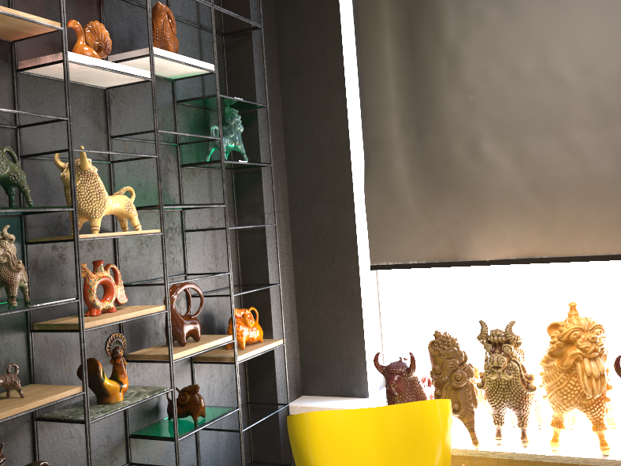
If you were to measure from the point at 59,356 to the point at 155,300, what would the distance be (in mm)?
621

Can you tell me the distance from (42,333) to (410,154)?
214 cm

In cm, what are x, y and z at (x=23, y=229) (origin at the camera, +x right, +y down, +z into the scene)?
(-110, -2, 273)

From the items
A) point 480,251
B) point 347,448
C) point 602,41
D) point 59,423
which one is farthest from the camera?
point 480,251

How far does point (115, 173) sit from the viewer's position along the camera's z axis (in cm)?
321

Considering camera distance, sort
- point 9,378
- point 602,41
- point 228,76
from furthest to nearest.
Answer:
point 228,76, point 602,41, point 9,378

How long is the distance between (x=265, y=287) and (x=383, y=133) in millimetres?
1104

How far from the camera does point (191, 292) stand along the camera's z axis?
3.67m

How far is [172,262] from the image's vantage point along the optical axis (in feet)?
11.6

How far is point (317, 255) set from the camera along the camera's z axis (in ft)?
13.8

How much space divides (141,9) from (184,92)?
48cm

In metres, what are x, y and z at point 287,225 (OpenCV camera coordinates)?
(-0.14, -0.04, 4.25)

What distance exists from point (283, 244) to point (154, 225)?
3.17ft

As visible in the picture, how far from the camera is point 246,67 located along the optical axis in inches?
158

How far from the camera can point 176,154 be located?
3.61 metres

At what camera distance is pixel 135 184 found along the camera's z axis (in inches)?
131

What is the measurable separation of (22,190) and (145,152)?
97 cm

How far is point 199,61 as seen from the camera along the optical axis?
3.38 m

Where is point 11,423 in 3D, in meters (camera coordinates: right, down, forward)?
(-1.10, 0.70, 2.66)

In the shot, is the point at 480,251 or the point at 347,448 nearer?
the point at 347,448

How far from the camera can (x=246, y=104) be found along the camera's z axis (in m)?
3.84

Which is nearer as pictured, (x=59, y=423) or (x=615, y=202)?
(x=59, y=423)

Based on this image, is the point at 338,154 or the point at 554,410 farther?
the point at 338,154
